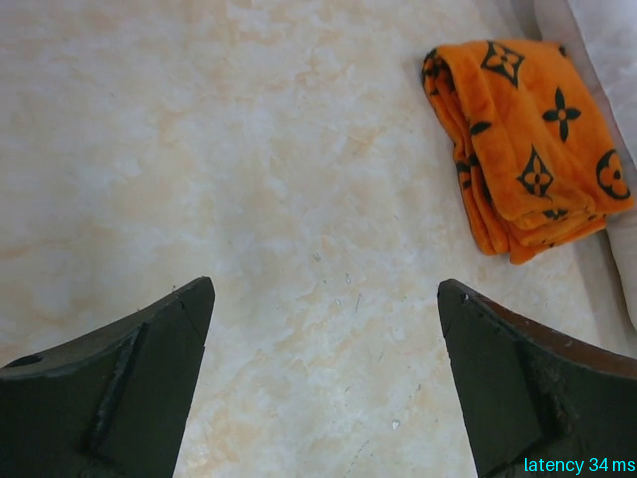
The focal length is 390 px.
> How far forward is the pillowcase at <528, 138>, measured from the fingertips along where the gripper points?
The pillowcase at <528, 138>: 27.3 centimeters.
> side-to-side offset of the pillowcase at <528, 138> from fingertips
From here, 21.8 centimeters to the right.
